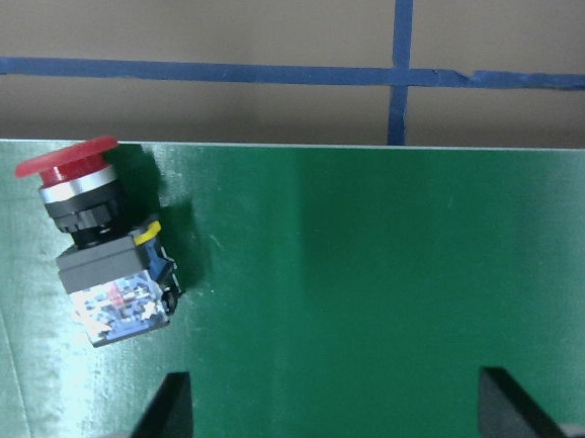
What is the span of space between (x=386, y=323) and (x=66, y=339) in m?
0.144

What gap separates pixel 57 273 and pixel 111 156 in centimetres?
5.8

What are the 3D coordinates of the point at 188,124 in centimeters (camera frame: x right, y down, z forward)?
(-5.9, -5.4, 26.7)

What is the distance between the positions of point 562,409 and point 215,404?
158 mm

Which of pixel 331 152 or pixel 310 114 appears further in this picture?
pixel 310 114

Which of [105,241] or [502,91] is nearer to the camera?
[105,241]

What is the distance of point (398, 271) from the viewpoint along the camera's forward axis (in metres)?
0.207

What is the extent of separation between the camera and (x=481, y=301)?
0.208 m

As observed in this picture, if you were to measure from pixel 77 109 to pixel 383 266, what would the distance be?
0.192 m

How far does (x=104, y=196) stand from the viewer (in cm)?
18.8

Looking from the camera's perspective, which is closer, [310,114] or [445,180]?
[445,180]

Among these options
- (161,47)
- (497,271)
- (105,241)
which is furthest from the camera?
(161,47)

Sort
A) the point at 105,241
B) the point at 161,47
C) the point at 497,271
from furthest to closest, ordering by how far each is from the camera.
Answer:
the point at 161,47
the point at 497,271
the point at 105,241

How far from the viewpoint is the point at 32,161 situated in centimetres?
19.5

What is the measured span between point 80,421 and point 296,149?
0.518 ft

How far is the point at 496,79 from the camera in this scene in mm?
261

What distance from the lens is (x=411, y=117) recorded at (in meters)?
0.265

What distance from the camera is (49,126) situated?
26.9cm

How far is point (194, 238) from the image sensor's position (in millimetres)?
207

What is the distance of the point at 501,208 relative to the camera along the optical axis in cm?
20.3

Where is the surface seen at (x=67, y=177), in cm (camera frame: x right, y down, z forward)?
(-8.7, -1.6, 18.2)

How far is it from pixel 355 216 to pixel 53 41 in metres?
0.199

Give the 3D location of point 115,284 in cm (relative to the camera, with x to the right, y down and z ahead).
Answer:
(-6.9, 2.6, 18.4)
